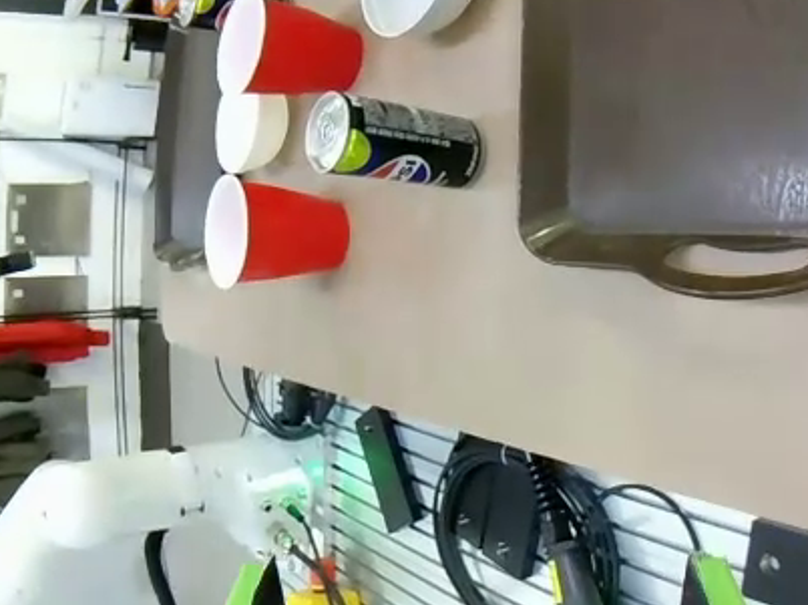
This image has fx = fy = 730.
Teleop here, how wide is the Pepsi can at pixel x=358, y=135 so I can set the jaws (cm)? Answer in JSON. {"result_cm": 4.9}
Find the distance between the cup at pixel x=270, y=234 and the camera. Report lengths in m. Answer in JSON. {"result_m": 0.572}
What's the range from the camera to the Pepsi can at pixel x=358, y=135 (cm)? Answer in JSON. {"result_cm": 42.7}
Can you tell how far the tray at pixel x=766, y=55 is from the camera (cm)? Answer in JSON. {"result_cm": 32.6}
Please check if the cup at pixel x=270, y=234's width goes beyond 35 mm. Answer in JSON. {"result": true}
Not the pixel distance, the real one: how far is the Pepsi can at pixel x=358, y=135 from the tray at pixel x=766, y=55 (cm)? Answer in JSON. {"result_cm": 24.1}
